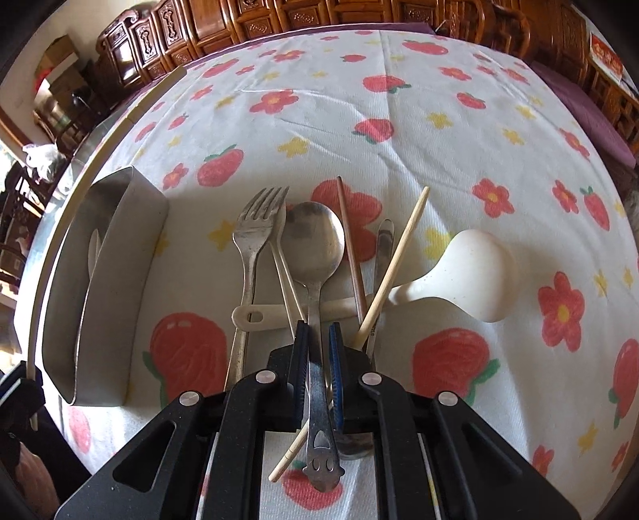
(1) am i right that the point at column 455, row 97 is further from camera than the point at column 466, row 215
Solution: yep
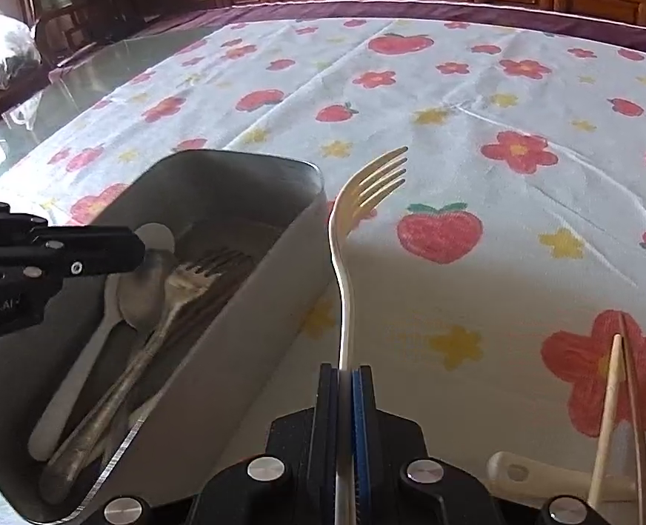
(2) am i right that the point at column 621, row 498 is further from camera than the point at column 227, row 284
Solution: nope
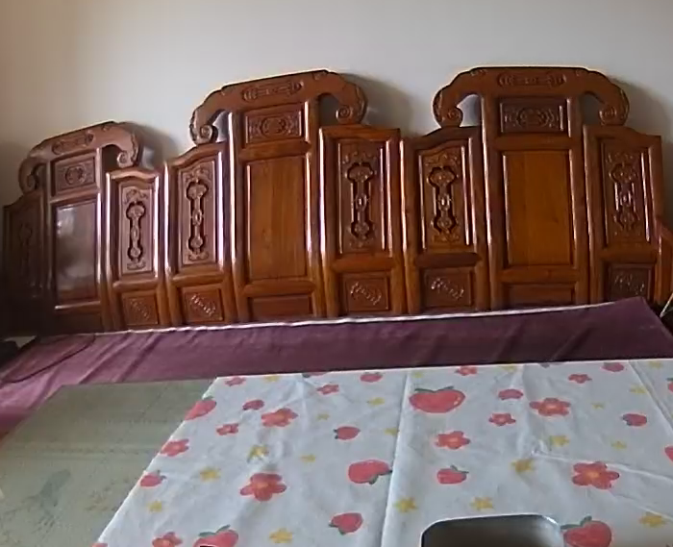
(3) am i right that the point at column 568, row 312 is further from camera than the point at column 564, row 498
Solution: yep
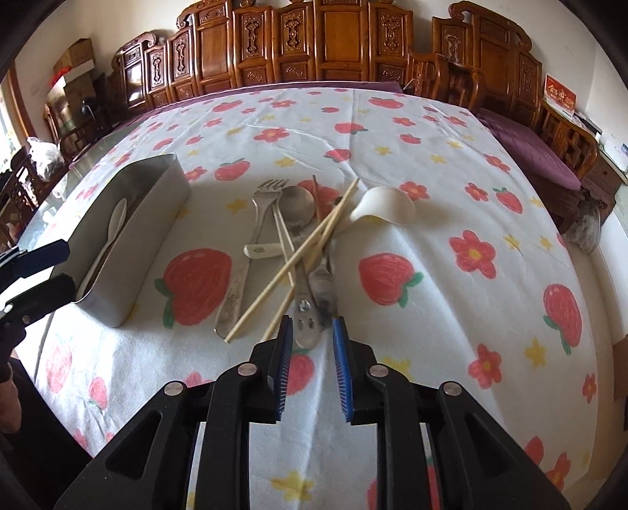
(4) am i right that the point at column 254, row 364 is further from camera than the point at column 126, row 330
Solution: nope
